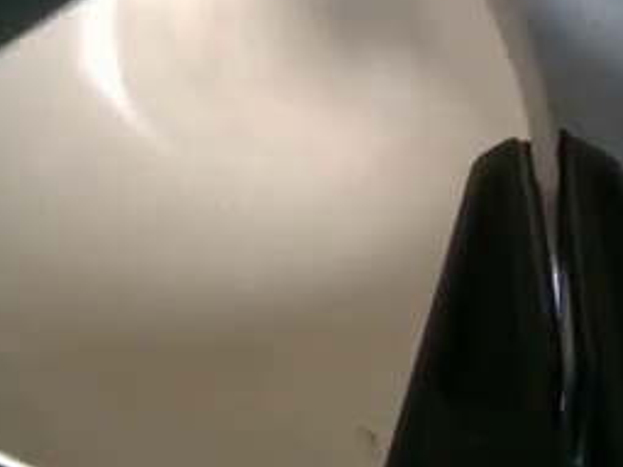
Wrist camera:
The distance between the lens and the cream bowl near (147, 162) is 190 millimeters.
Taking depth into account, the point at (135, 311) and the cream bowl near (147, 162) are 33 millimeters apart.
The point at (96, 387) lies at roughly 178 millimeters from the camera.
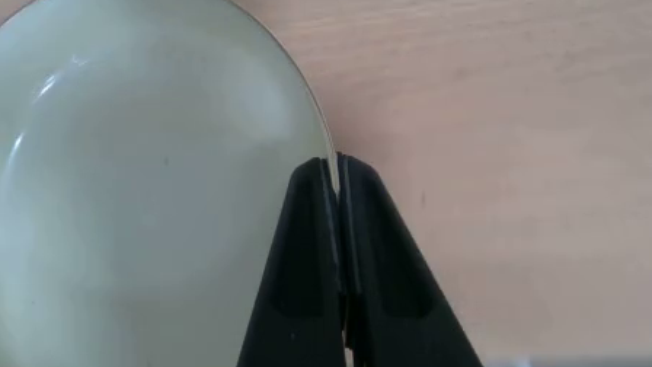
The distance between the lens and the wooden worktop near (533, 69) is 214 millimeters.
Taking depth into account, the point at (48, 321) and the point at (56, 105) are 80 millimeters apart.
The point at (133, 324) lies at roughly 164 millimeters from the camera.
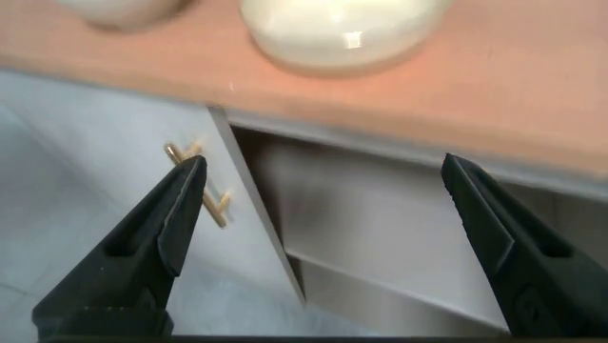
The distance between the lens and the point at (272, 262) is 592 millimeters.
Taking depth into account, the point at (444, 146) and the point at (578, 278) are 140 millimeters apart.
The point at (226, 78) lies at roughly 261 millimeters from the camera.
